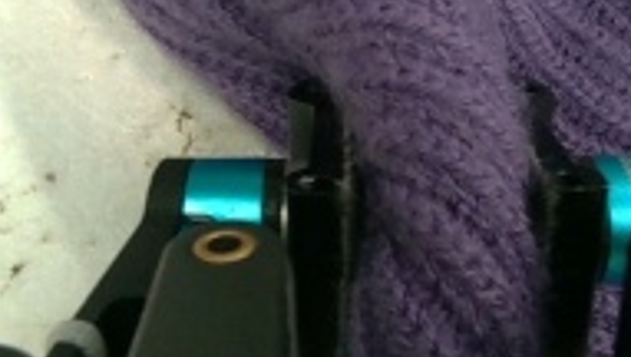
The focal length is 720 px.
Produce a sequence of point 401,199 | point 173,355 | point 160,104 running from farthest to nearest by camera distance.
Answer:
point 160,104 → point 401,199 → point 173,355

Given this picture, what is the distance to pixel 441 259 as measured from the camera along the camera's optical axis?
0.080m

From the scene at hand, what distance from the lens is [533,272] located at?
0.083 meters

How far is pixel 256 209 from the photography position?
0.082m

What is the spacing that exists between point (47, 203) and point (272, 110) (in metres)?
0.042

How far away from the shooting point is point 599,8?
9.8 cm

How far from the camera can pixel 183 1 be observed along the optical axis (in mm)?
98

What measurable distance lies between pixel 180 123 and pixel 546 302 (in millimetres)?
54

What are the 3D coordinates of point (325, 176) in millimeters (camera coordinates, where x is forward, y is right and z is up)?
(82, 1, 0)

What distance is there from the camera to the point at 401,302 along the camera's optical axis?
81 mm

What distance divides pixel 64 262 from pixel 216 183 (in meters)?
0.042

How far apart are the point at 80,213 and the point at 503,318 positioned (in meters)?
0.068

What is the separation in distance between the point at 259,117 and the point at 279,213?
2.2cm

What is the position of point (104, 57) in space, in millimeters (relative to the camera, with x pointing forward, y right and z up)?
(109, -32, 19)

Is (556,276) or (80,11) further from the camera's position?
(80,11)

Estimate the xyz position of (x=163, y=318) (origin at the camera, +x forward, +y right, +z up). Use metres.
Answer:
(0.063, -0.013, -0.012)

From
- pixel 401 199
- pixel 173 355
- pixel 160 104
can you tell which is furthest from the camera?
pixel 160 104

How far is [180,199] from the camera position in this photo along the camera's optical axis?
0.083 meters

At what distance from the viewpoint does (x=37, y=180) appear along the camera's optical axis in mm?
117

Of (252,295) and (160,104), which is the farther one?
(160,104)

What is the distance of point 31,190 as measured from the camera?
0.116 meters

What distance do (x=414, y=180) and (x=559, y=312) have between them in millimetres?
24
